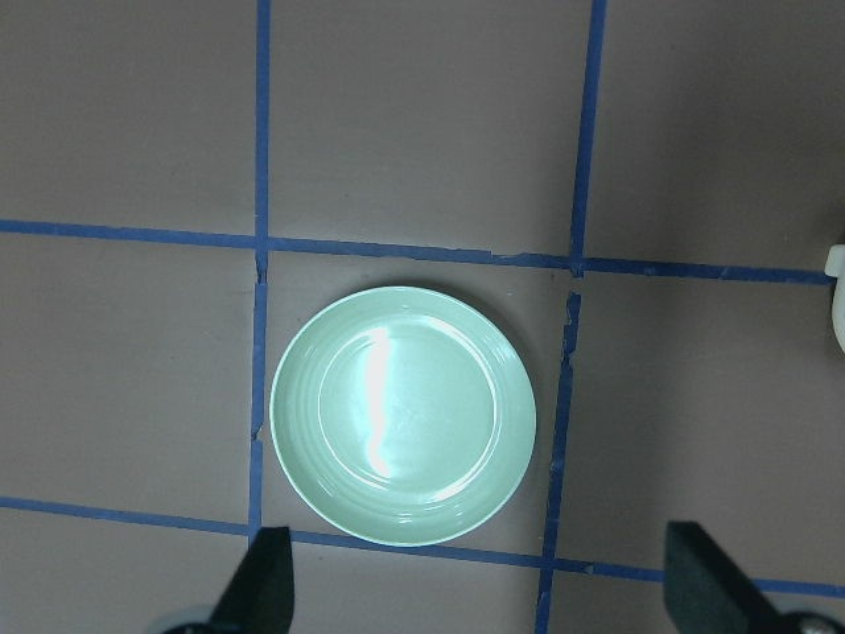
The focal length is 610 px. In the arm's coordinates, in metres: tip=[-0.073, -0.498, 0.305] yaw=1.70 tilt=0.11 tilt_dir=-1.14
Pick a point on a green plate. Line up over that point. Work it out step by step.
Green plate: pixel (403, 416)
Going straight down, the gripper lands at: (483, 339)
Offset right in the picture ≈ -0.064 m
Offset up in the picture ≈ -0.063 m
Picture right, in the arm's axes = (cos(yaw), sin(yaw)) = (cos(1.70), sin(1.70)) = (-0.129, 0.992)
Picture up, in the arm's axes = (-sin(yaw), cos(yaw)) = (-0.992, -0.129)
Move = offset right · picture right + offset up · picture up = -0.064 · (-0.129, 0.992) + (-0.063) · (-0.992, -0.129) = (0.071, -0.055) m
Target = tip + move = (-0.073, -0.498) + (0.071, -0.055) = (-0.002, -0.553) m
Distance to move = √(0.071² + (-0.055)²) = 0.090 m
Lined up to begin with (within 0.02 m)? 0.090 ≥ 0.02, so no
